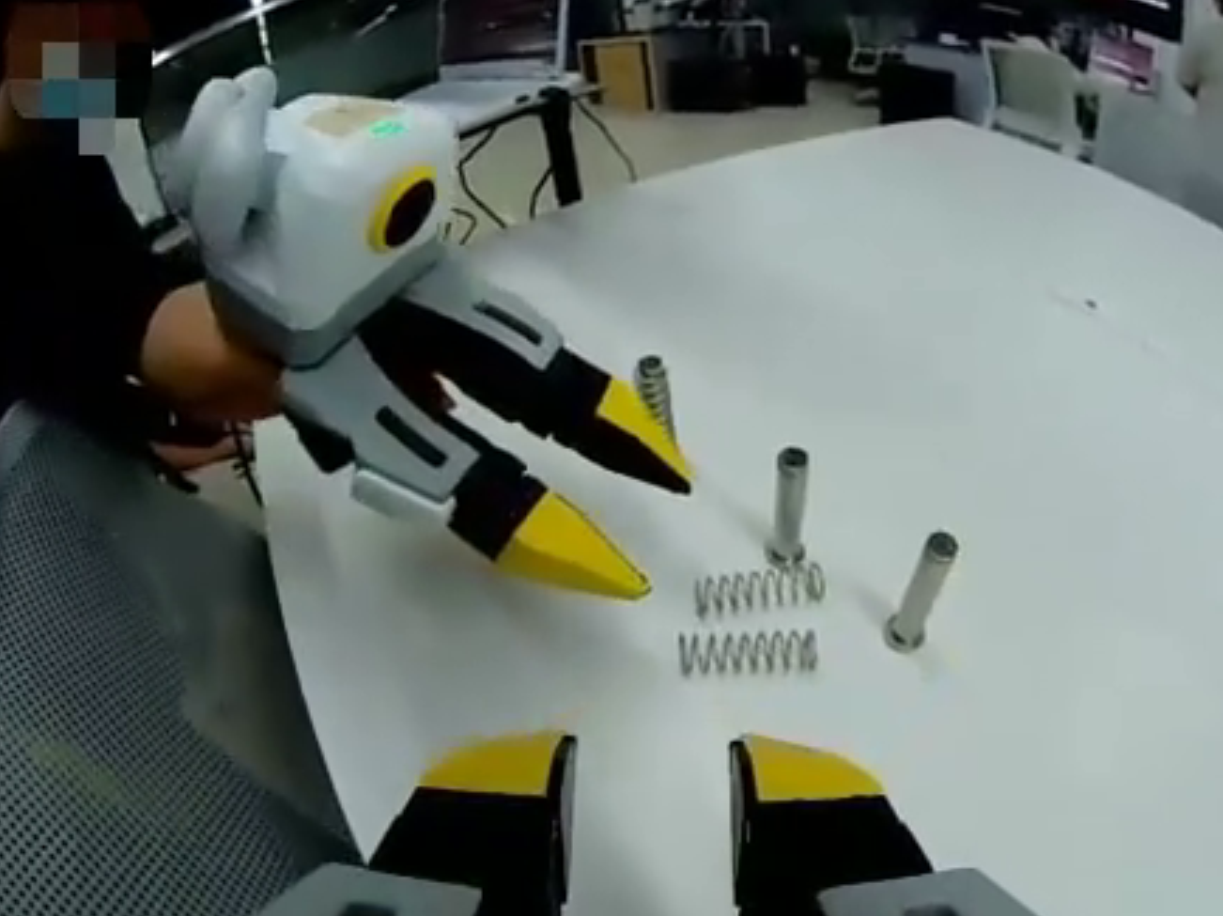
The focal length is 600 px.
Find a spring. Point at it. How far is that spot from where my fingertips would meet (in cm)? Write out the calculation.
Where the fingertips would meet: at (658, 755), depth ≈ 12.5 cm
Spring: at (714, 652), depth ≈ 22.5 cm
Ahead = object depth − fingertip depth = 22.5 − 12.5 = 10.0 cm
Right of the fingertips ≈ 2.5 cm
Down from the fingertips ≈ 0.4 cm
Total distance = √(ahead² + right² + down²) = √(10.0² + 2.5² + 0.4²) = 10.3 cm
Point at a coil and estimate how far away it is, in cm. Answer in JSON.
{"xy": [652, 373], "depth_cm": 26.3}
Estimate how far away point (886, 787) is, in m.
0.176
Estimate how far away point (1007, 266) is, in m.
0.428
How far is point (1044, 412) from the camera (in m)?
0.296
